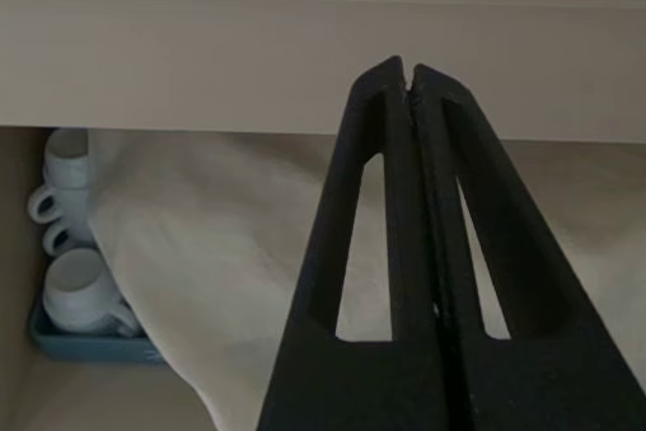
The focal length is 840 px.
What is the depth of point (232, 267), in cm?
68.9
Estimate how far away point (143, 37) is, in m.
0.39
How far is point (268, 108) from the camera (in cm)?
42.1
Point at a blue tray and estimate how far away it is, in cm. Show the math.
Location: (84, 348)
Edges: (30, 321), (138, 363)
Span in the image = sqrt((138 - 30)^2 + (363 - 321)^2) = 116 px
True span: about 10.6 cm
Distance from the camera = focal length * true span / span in the image = 840 * 10.6 / 116 = 76.8 cm
